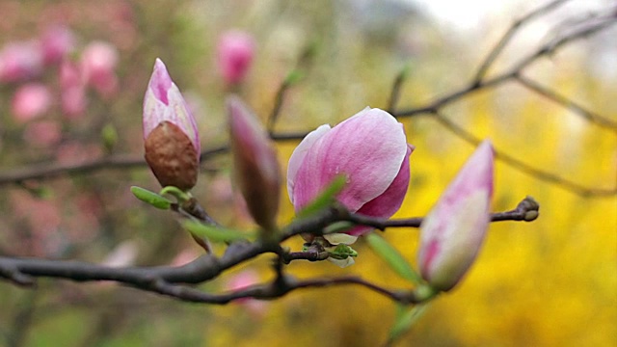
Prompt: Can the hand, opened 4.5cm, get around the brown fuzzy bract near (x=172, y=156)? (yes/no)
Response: Yes

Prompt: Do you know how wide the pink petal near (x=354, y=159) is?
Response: 3.7cm

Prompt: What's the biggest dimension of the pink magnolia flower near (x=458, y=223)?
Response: 6.5cm

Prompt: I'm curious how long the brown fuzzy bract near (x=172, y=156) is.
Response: 3.3cm

